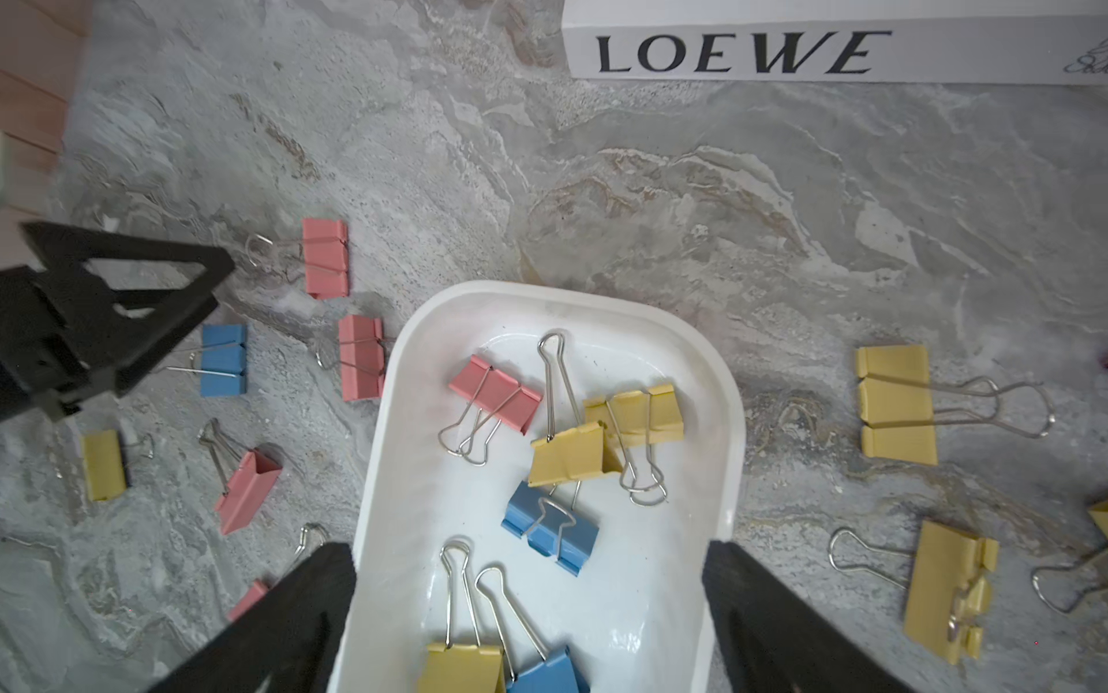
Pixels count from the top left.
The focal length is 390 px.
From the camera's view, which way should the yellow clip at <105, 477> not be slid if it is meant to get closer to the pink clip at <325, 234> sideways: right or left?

left

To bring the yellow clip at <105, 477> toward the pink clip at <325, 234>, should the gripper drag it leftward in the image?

no

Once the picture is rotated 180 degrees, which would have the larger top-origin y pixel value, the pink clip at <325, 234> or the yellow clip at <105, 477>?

the pink clip

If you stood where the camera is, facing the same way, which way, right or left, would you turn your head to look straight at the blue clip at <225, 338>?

left

